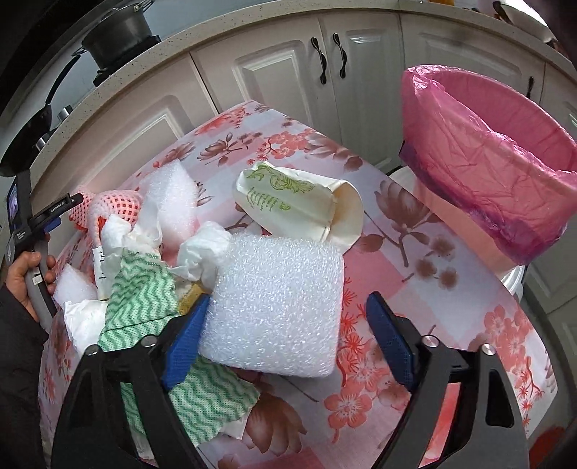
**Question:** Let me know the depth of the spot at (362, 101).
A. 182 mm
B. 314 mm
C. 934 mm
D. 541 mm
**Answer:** D

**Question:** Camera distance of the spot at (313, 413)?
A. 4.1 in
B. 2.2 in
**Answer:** A

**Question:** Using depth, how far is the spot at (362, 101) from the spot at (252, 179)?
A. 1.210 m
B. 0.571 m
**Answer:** B

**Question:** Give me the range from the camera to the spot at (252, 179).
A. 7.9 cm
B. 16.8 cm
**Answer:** B

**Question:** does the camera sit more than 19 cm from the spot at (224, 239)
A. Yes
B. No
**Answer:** B

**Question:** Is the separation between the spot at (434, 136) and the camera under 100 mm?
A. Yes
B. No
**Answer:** B

